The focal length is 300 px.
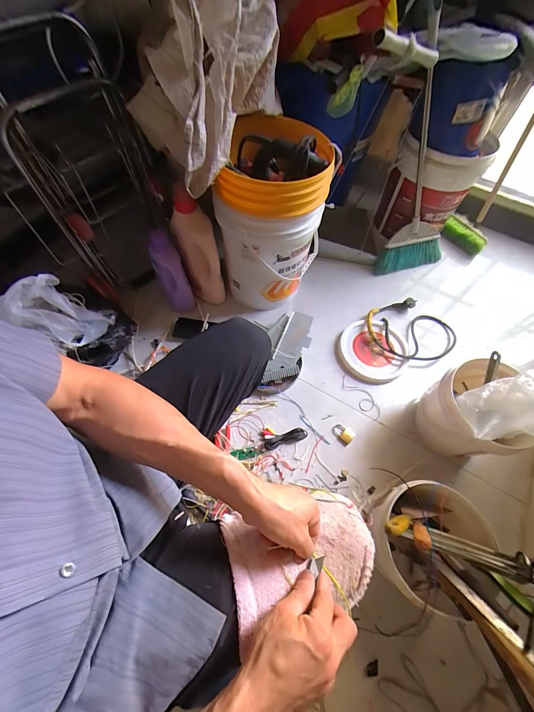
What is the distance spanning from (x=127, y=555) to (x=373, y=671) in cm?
61.9

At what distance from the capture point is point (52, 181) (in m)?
0.70

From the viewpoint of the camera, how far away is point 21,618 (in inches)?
8.35

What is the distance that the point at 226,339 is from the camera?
0.52 metres

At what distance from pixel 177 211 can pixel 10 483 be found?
81.1cm

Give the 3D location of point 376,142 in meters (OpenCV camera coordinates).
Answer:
(0.448, -0.872, 1.212)

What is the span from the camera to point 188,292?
37.37 inches

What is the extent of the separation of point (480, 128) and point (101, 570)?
128.5 cm

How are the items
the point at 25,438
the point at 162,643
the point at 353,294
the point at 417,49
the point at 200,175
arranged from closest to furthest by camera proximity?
1. the point at 25,438
2. the point at 162,643
3. the point at 200,175
4. the point at 417,49
5. the point at 353,294

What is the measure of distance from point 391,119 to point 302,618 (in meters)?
1.51

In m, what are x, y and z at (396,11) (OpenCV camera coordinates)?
(0.300, -0.801, 0.690)

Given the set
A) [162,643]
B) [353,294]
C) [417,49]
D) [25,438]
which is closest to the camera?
[25,438]

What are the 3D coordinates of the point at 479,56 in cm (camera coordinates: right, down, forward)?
(51.5, -72.5, 71.8)

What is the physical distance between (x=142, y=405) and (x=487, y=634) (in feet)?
2.15

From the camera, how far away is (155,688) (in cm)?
30.0

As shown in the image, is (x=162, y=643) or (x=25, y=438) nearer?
(x=25, y=438)

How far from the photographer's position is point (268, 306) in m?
1.04

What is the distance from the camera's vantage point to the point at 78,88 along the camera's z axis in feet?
2.33

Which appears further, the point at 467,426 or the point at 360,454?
the point at 360,454

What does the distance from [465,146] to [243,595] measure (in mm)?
1231

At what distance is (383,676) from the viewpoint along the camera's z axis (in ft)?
1.95

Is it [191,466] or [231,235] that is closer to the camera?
[191,466]

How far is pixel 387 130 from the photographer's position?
117.9 centimetres
